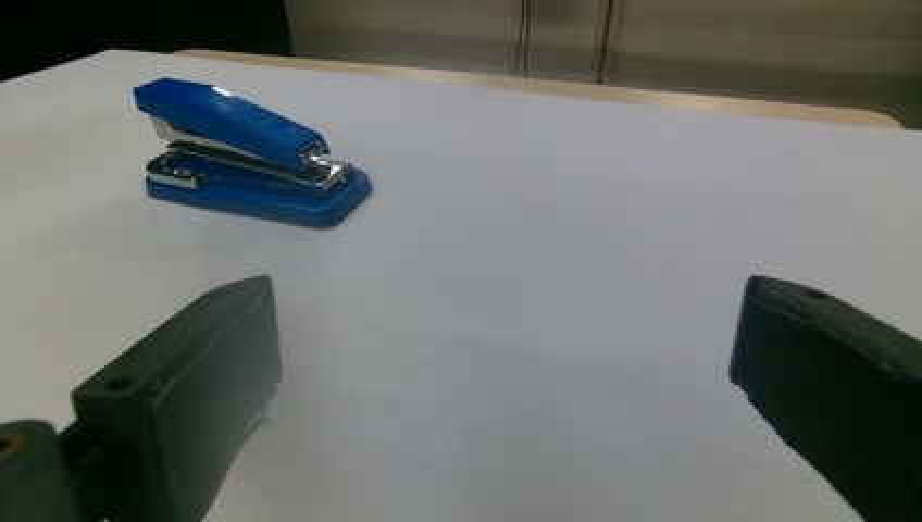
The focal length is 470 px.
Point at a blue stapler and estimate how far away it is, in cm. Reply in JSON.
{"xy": [244, 166], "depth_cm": 25.7}
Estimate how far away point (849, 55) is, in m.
1.175
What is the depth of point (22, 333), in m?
0.192
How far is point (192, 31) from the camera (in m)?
1.000
